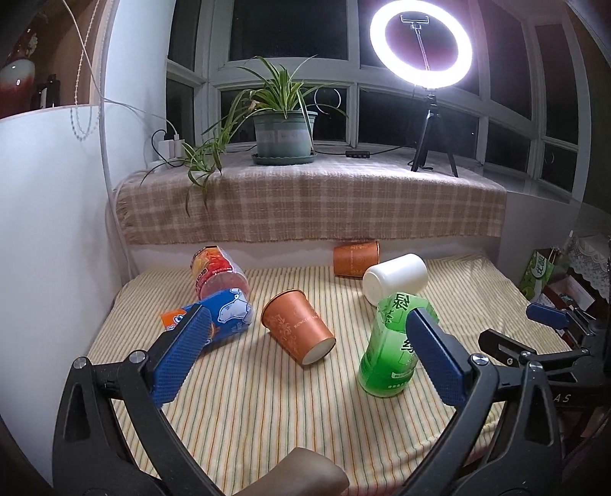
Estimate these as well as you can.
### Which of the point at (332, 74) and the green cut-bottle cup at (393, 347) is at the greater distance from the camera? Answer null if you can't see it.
the point at (332, 74)

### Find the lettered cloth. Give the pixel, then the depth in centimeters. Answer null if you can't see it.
null

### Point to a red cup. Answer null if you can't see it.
(215, 272)

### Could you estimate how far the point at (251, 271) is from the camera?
approximately 46cm

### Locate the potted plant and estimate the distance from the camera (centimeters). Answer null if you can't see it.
(284, 133), 44cm

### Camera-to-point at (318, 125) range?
approximately 106cm

